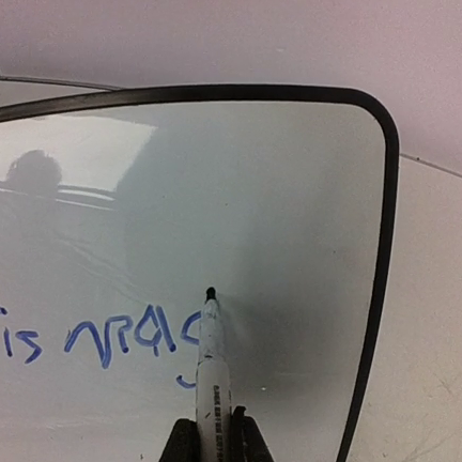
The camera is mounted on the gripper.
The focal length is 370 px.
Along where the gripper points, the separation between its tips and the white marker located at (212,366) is 1.6cm.
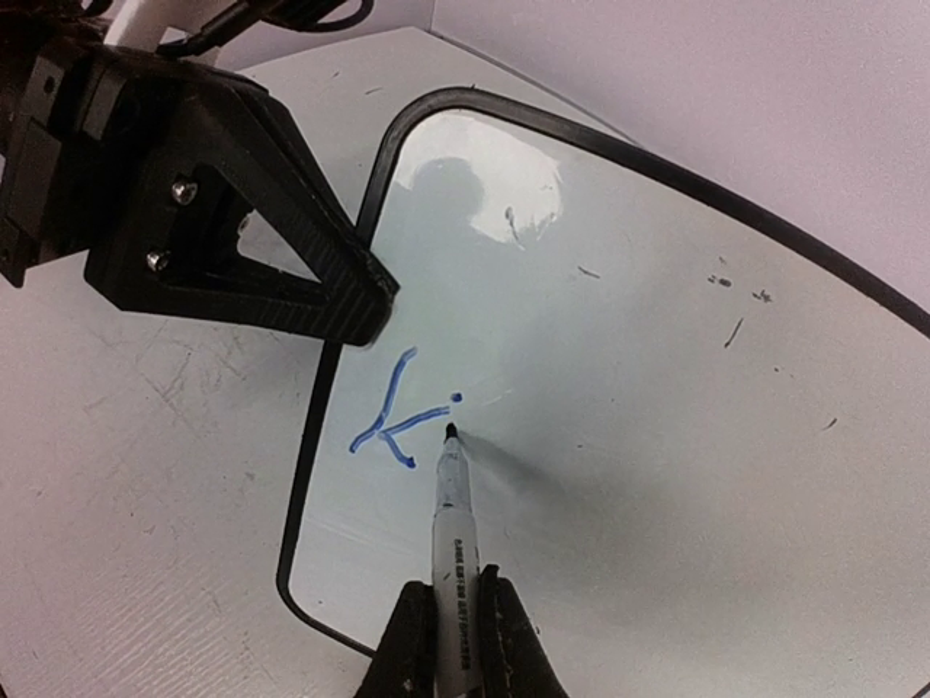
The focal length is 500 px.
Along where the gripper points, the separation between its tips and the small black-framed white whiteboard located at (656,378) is 4.2cm.
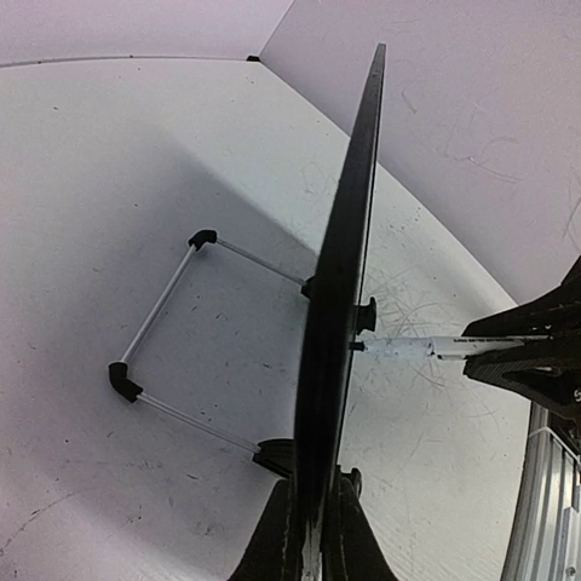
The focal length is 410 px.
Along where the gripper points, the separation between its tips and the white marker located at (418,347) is 7.6cm.
